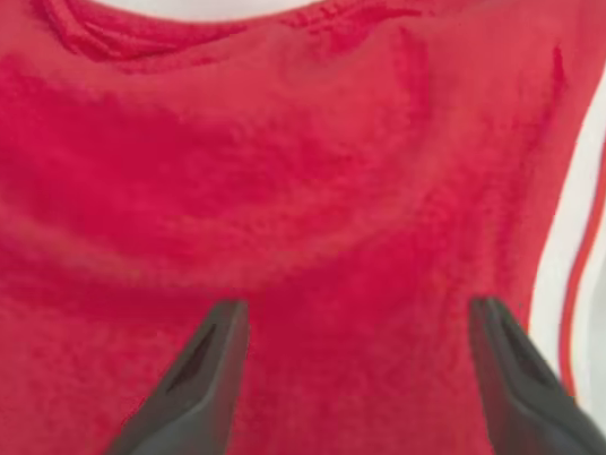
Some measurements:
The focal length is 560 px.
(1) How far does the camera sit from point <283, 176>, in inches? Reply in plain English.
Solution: Along the camera's viewing axis, point <283, 176> is 4.9 in out.
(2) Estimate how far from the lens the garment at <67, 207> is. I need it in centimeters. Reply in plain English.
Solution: In this image, the depth of the garment at <67, 207> is roughly 12.4 cm.
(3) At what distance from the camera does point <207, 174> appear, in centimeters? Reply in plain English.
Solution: From the viewpoint of this photo, point <207, 174> is 12.3 cm away.
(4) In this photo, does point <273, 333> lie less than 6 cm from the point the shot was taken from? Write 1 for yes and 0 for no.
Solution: 0
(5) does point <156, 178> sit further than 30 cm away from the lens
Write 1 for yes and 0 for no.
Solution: 0
